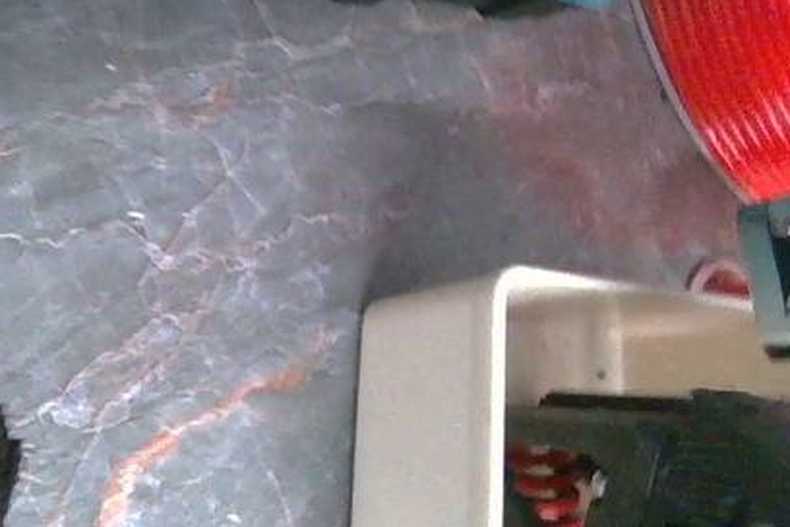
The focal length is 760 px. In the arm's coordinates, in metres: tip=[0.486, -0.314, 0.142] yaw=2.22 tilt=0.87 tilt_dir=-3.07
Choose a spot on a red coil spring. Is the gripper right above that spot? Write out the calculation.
Red coil spring: at (550, 475)
Spot straight below the gripper: (103, 429)
Gap right in the picture: about 0.123 m
Gap up in the picture: about -0.015 m
Picture right, in the arm's axes = (cos(yaw), sin(yaw)) = (cos(2.22), sin(2.22)) = (-0.605, 0.797)
Picture up, in the arm's axes = (-sin(yaw), cos(yaw)) = (-0.797, -0.605)
Move = gap right * picture right + gap up * picture up = 0.123 * (-0.605, 0.797) + (-0.015) * (-0.797, -0.605) = (-0.062, 0.107) m
New position = tip + move = (0.486, -0.314) + (-0.062, 0.107) = (0.424, -0.207) m
Length of the move = sqrt((-0.062)^2 + 0.107^2) = 0.124 m
Lined up (within 0.02 m)? 0.124 >= 0.02, so no
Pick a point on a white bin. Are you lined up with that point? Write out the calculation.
White bin: at (455, 353)
Spot straight below the gripper: (103, 429)
Gap right in the picture: about 0.072 m
Gap up in the picture: about 0.019 m
Picture right, in the arm's axes = (cos(yaw), sin(yaw)) = (cos(2.22), sin(2.22)) = (-0.605, 0.797)
Picture up, in the arm's axes = (-sin(yaw), cos(yaw)) = (-0.797, -0.605)
Move = gap right * picture right + gap up * picture up = 0.072 * (-0.605, 0.797) + 0.019 * (-0.797, -0.605) = (-0.059, 0.046) m
New position = tip + move = (0.486, -0.314) + (-0.059, 0.046) = (0.427, -0.268) m
Length of the move = sqrt((-0.059)^2 + 0.046^2) = 0.075 m
Lined up (within 0.02 m)? 0.075 >= 0.02, so no
